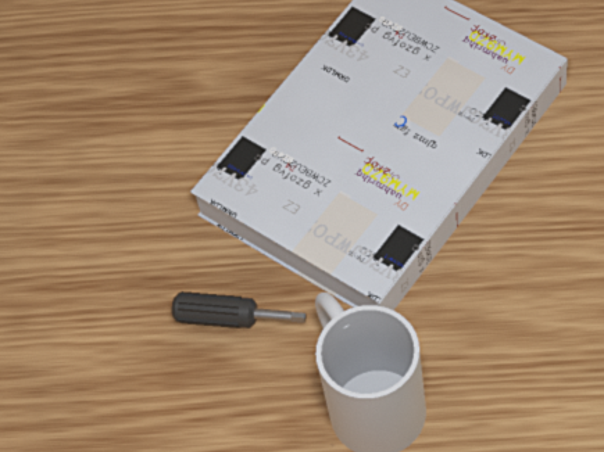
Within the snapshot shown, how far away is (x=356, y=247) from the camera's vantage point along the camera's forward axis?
1213mm

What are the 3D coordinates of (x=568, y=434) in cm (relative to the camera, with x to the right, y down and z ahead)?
(17.7, 13.9, 116.2)

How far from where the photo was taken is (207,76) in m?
1.340

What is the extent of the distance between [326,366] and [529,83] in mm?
276

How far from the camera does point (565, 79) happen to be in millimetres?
1296

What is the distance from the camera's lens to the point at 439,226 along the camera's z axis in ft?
3.995

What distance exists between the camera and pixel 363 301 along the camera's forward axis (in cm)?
121.3

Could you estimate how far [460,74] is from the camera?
1277 mm

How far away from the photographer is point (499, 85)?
1.268 metres

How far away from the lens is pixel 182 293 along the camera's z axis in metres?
1.223

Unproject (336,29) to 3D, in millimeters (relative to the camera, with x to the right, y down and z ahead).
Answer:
(26, -146, 1308)

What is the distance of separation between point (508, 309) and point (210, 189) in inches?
8.96

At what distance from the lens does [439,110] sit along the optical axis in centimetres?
126.3

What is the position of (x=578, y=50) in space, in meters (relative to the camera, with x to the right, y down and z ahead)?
(0.208, -0.132, 1.316)
